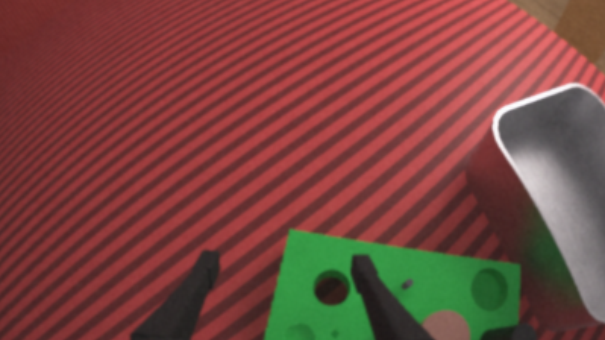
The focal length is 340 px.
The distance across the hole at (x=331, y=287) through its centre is 3 centimetres.
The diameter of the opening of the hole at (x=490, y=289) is 3 centimetres.
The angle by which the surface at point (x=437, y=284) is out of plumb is 90°.
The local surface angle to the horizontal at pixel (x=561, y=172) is 0°.
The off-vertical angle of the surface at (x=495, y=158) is 0°.
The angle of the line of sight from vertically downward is 29°.
